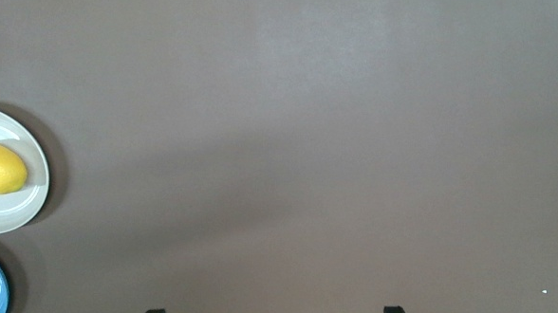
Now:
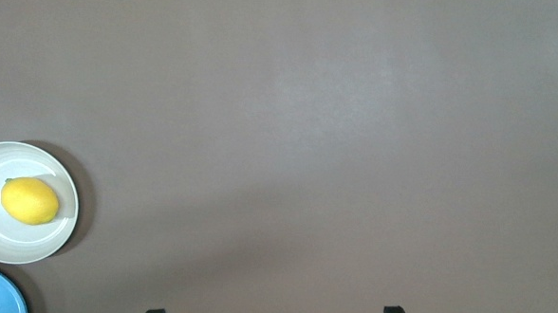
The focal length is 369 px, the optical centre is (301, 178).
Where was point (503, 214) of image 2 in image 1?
[496, 174]
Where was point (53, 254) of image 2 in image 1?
[28, 223]
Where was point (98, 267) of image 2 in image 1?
[77, 235]
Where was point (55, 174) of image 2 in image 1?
[19, 138]
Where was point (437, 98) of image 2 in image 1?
[433, 50]
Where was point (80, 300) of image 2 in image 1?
[61, 268]
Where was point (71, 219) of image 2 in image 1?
[43, 186]
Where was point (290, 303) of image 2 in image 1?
[279, 267]
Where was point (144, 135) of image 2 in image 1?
[115, 94]
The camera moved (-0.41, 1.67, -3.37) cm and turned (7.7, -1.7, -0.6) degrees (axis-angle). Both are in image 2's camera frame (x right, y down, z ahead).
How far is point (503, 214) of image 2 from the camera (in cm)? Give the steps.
Same point in image 1: (496, 174)
Lens distortion: small
Without the rotation = (496, 174) rotated by (-7.7, 1.7, 0.6) degrees = (512, 226)
Parallax in y = 226 - 214 = 12 px
Pixels from centre = 226 - 178 = 48 px
Depth = (focal length * move down - pixels from centre * move ahead) / parallax = (369 * 1.67 - 48 * (-3.37)) / 12 = (616.23 - (-161.76)) / 12 = 777.99 / 12 = 64.8 cm
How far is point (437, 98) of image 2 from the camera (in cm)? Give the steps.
Same point in image 1: (433, 50)
Lens distortion: small
Without the rotation = (433, 50) rotated by (-7.7, 1.7, 0.6) degrees = (442, 104)
Parallax in y = 104 - 98 = 6 px, too small to triangulate
Estimated depth ~ 62.6 cm
